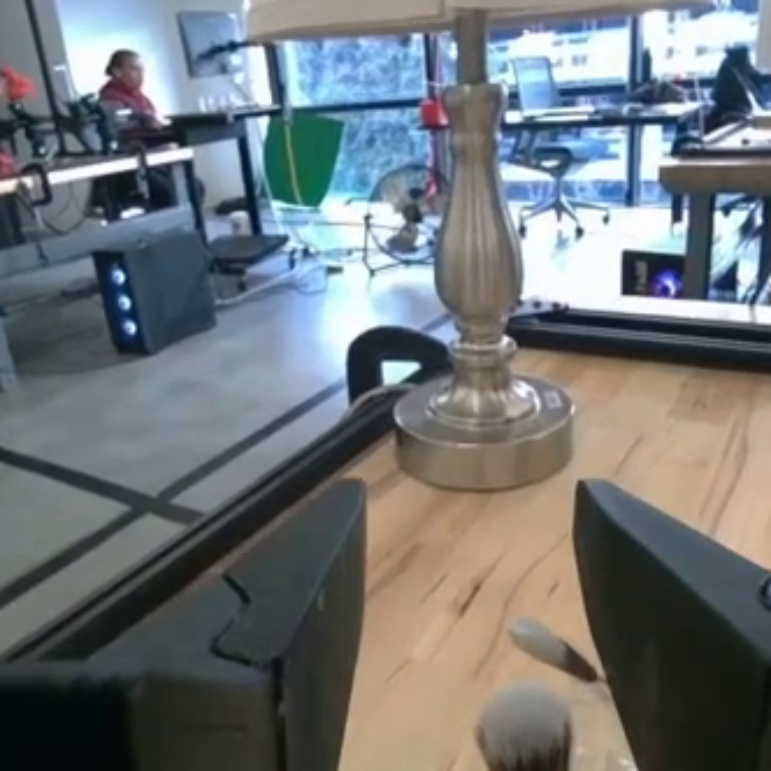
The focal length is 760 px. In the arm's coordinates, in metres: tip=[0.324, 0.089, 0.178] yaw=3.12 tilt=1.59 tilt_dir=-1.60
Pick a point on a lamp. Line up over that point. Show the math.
Lamp: at (486, 416)
Spot straight below the gripper: below the image
Offset right in the image ≈ 0.028 m
Offset up in the image ≈ 0.366 m
Image right, in the arm's axes = (cos(yaw), sin(yaw)) = (cos(3.12), sin(3.12)) = (-1.000, 0.022)
Image up, in the arm's axes = (-sin(yaw), cos(yaw)) = (-0.022, -1.000)
Move = offset right × image right + offset up × image up = 0.028 × (-1.000, 0.022) + 0.366 × (-0.022, -1.000) = (-0.036, -0.365) m
Goal = tip + move = (0.324, 0.089) + (-0.036, -0.365) = (0.288, -0.276) m
Length of the move = √((-0.036)² + (-0.365)²) = 0.367 m
Already lined up (within 0.02 m)? 0.367 ≥ 0.02, so no
